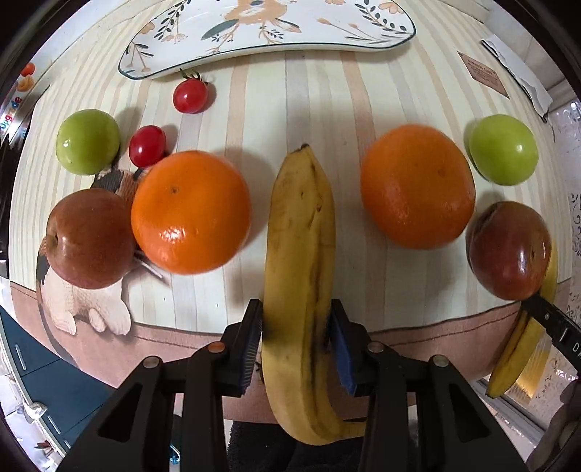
**what depth is the spotted yellow banana at (299, 254) at
Report lengths in mm.**
92 mm.

**what depth is the striped tablecloth at (326, 101) at
Report lengths in mm.**
128 mm.

**what depth is pixel (183, 163) at
Report lengths in mm.**
86 mm.

